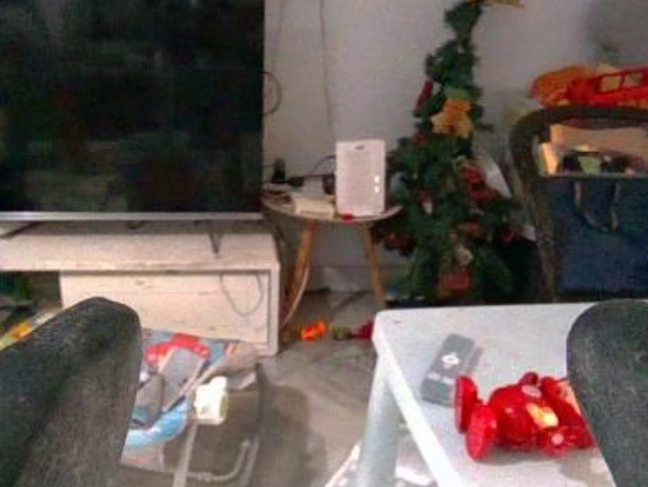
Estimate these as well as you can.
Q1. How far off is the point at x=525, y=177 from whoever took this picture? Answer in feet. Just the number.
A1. 4.5

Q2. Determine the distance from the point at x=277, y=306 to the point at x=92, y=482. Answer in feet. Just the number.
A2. 5.0

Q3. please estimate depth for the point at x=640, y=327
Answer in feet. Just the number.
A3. 0.3

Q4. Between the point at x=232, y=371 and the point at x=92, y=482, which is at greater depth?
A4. point at x=232, y=371

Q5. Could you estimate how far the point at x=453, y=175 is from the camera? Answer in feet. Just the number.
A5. 5.6

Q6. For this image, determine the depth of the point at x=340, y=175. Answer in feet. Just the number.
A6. 5.4

